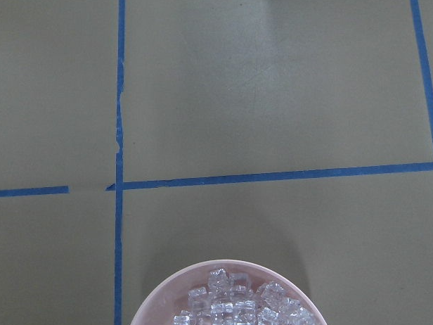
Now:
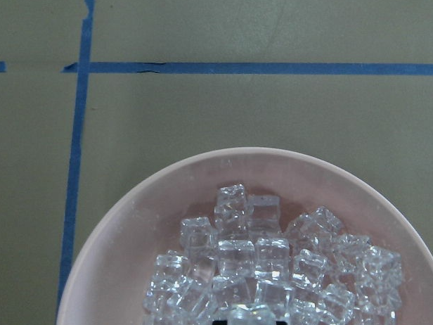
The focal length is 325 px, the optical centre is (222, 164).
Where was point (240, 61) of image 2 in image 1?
[221, 175]
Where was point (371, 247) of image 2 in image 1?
[300, 308]
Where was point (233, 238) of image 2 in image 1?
[221, 302]
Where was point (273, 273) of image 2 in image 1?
[247, 323]
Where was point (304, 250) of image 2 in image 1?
[265, 308]
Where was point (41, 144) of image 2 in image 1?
[96, 240]
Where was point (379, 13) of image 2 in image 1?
[313, 134]
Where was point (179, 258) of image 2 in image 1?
[188, 317]
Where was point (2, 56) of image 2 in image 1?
[66, 182]
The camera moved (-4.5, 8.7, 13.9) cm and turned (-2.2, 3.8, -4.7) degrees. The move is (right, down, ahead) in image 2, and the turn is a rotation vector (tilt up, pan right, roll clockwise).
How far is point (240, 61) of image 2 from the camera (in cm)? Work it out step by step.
Match in image 1: (221, 175)
Lens distortion: small
Corrected for the turn = (221, 175) rotated by (2.2, -3.8, 4.7) degrees = (199, 162)
Shift in y = 162 - 61 = 101 px
Pixels from centre = 162 - 164 = -2 px
Depth = (focal length * move down - pixels from centre * move ahead) / shift = (325 * 8.7 - (-2) * 13.9) / 101 = (2827.5 - (-27.8)) / 101 = 2855.3 / 101 = 28.3 cm
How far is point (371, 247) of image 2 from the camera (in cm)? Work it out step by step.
Match in image 1: (300, 308)
Lens distortion: small
Corrected for the turn = (300, 308) rotated by (2.2, -3.8, 4.7) degrees = (265, 297)
Shift in x = 265 - 371 = -106 px
Pixels from centre = 265 - 222 = 43 px
Depth = (focal length * move right - pixels from centre * move ahead) / shift = (325 * (-4.5) - 43 * 13.9) / (-106) = (-1462.5 - 597.7) / (-106) = -2060.2 / (-106) = 19.4 cm
